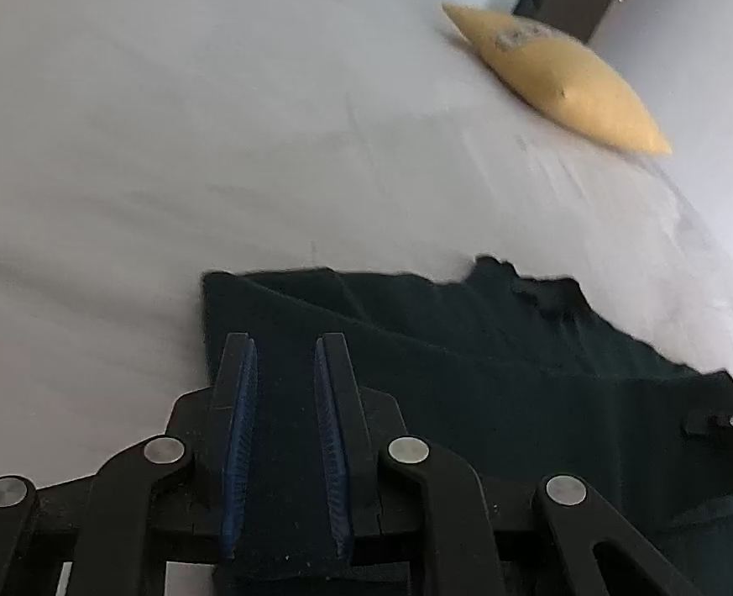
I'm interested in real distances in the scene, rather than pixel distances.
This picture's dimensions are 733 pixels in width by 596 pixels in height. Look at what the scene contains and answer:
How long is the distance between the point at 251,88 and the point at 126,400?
30.6 cm

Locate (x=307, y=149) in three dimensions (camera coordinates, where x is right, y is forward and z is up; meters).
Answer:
(-0.042, 0.373, 0.108)

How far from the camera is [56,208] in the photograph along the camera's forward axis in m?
0.227

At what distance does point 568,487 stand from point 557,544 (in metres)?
0.013

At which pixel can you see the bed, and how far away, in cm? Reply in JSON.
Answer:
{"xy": [5, 145], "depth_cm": 23.4}

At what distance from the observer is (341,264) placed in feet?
0.993

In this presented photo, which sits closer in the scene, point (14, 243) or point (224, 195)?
point (14, 243)

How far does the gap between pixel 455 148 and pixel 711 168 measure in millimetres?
2126

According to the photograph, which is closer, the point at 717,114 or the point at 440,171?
the point at 440,171

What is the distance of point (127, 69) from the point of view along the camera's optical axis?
0.340m

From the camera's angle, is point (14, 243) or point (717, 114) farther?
point (717, 114)

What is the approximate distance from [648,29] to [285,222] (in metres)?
2.886

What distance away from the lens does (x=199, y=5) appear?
49.7 centimetres

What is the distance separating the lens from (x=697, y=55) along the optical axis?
2.034 metres

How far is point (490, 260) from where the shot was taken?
38.4cm

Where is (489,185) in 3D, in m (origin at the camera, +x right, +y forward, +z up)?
(0.119, 0.484, 0.103)

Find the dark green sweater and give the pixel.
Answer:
(467, 347)

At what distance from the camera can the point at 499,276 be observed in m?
0.374

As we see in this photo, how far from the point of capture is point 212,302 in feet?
0.780
